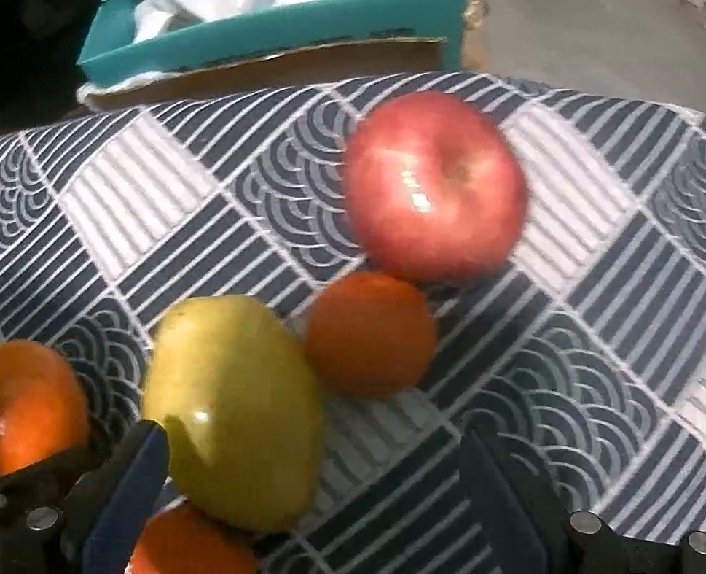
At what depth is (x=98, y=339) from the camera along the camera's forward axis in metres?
0.19

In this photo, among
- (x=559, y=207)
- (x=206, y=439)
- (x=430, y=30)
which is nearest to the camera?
(x=206, y=439)

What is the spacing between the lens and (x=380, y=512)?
15.5cm

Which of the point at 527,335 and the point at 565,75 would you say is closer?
the point at 527,335

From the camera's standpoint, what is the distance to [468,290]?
0.621ft

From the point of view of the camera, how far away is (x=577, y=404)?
0.16 metres

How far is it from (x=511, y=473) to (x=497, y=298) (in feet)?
0.36

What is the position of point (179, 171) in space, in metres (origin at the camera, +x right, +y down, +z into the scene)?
(-0.087, -0.060, 0.212)

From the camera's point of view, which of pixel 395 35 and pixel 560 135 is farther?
pixel 395 35

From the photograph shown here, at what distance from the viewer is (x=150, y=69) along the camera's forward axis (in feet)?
1.10

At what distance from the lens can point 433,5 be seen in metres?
0.32

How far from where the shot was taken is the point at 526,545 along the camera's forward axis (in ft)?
0.23

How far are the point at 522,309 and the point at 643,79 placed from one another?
0.94 metres

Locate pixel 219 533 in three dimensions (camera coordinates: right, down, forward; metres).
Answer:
(-0.042, 0.080, 0.126)

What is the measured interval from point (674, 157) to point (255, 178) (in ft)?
0.73

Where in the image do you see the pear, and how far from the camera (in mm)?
[237, 410], 121 mm

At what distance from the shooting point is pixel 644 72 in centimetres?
77.2

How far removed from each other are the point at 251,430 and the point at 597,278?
0.525ft
